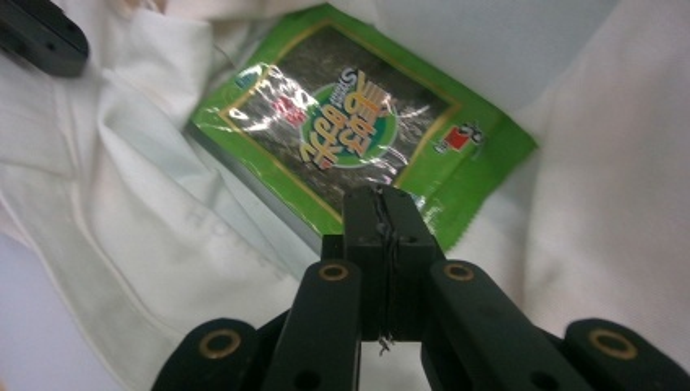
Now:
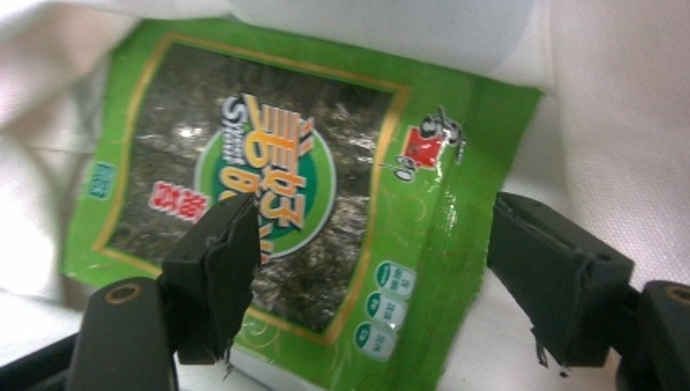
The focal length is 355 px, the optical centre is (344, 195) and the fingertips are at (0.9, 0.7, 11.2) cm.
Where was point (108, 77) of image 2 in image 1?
[274, 27]
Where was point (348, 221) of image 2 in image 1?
[392, 163]
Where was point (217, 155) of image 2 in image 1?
[325, 96]
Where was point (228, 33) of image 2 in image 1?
[365, 33]
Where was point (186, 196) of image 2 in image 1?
[294, 110]
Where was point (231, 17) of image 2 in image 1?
[372, 26]
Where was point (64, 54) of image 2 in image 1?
[267, 0]
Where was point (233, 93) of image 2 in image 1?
[352, 67]
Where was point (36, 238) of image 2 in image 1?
[191, 89]
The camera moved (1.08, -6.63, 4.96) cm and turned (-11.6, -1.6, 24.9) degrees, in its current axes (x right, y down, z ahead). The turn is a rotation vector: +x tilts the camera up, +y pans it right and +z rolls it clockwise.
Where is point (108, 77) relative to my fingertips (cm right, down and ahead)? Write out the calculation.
Match in image 1: (274, 27)
Lens distortion: small
With the camera's turn undone = (274, 27) rotated by (11.6, 1.6, -24.9) degrees = (189, -17)
Shift in y = -17 - 77 = -94 px
Pixels from centre = -17 - 195 = -212 px
Depth = (focal length * move down - pixels from centre * move ahead) / shift = (355 * (-6.63) - (-212) * 4.96) / (-94) = (-2353.65 - (-1051.52)) / (-94) = -1302.13 / (-94) = 13.9 cm
Right of the camera = (x - centre x) * depth / focal length = (108 - 344) * 13.9 / 355 = -9.2 cm
Down from the camera = (y - centre y) * depth / focal length = (77 - 195) * 13.9 / 355 = -4.6 cm
Offset = (right, down, depth) - fingertips = (-9.2, -4.6, 13.9) - (0.9, 0.7, 11.2) = (-10.1, -5.3, 2.7) cm
Between the fingers? no
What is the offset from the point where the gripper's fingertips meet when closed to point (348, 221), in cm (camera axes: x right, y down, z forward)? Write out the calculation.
Match in image 1: (392, 163)
Lens distortion: small
With the camera's turn undone = (392, 163) rotated by (11.6, 1.6, -24.9) degrees = (369, 70)
Shift in y = 70 - 221 = -151 px
Pixels from centre = 70 - 195 = -125 px
Depth = (focal length * move down - pixels from centre * move ahead) / shift = (355 * (-6.63) - (-125) * 4.96) / (-151) = (-2353.65 - (-620)) / (-151) = -1733.65 / (-151) = 11.5 cm
Right of the camera = (x - centre x) * depth / focal length = (348 - 344) * 11.5 / 355 = 0.1 cm
Down from the camera = (y - centre y) * depth / focal length = (221 - 195) * 11.5 / 355 = 0.8 cm
Offset = (right, down, depth) - fingertips = (0.1, 0.8, 11.5) - (0.9, 0.7, 11.2) = (-0.8, 0.1, 0.3) cm
Between the fingers? yes
